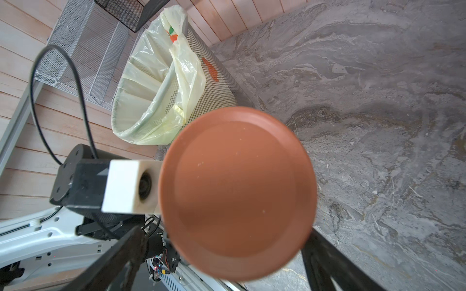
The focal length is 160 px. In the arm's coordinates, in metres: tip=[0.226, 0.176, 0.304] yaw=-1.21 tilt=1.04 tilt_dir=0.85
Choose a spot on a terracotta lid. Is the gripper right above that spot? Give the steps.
Terracotta lid: at (253, 148)
Going straight down, the gripper lands at: (322, 224)
Offset right in the picture ~ 0.032 m (as if seen from straight overhead; perspective puts the point's pixel left of the landing spot)
Offset up in the picture ~ 0.038 m
Picture right, in the arm's axes = (cos(yaw), sin(yaw)) = (cos(-1.21), sin(-1.21)) = (0.353, -0.936)
Picture up, in the arm's axes = (-sin(yaw), cos(yaw)) = (0.936, 0.353)
Move = offset right * picture right + offset up * picture up = 0.032 * (0.353, -0.936) + 0.038 * (0.936, 0.353) = (0.047, -0.017) m
New position = tip + move = (0.226, 0.176) + (0.047, -0.017) = (0.273, 0.159) m
Distance to move = sqrt(0.047**2 + (-0.017)**2) = 0.050 m
Lined up (within 0.02 m)? 0.050 >= 0.02, so no
